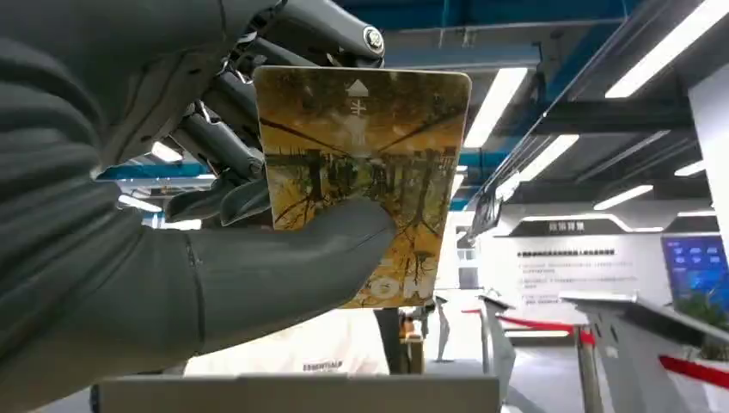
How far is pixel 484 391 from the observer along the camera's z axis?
301mm
